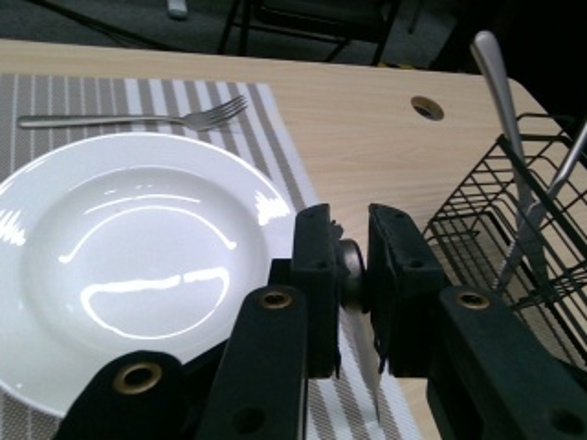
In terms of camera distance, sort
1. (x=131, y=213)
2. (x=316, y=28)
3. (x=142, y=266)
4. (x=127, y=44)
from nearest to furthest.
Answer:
(x=142, y=266) → (x=131, y=213) → (x=316, y=28) → (x=127, y=44)

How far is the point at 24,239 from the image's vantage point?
0.26 meters

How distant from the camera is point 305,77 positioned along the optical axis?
0.49m

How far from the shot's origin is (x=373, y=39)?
115.6 cm

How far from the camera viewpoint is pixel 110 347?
0.25 m

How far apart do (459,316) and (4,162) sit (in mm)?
357

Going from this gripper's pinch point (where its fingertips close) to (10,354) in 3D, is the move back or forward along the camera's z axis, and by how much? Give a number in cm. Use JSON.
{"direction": "forward", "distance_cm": 10.0}

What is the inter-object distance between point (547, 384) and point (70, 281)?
0.925ft

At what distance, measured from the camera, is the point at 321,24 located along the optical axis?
109.0 centimetres

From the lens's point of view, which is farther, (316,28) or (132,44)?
(132,44)

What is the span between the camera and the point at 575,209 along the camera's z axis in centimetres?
47.8

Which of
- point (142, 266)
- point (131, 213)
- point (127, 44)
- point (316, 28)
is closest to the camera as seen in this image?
point (142, 266)

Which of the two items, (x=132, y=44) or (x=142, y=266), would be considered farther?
(x=132, y=44)

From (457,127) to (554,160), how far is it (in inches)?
6.05

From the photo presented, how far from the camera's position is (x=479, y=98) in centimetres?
57.9

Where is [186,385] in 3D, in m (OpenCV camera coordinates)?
(-0.016, 0.025, 0.062)

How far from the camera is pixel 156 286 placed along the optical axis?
0.28m

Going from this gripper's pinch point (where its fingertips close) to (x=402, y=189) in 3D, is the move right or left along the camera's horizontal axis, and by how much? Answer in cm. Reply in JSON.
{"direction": "right", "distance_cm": 9.9}

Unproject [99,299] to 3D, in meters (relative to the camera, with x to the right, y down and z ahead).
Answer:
(-0.126, 0.052, 0.266)

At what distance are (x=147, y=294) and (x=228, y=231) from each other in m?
0.07

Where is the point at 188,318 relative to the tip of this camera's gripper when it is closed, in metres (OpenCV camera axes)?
(-0.088, 0.060, 0.161)

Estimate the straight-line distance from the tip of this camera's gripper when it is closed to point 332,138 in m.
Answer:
0.34

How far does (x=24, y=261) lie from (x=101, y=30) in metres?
1.51

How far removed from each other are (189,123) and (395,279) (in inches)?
13.66

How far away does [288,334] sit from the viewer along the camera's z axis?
62mm

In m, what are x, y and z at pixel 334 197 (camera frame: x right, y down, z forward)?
(0.040, -0.022, 0.381)

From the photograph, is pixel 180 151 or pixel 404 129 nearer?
pixel 180 151
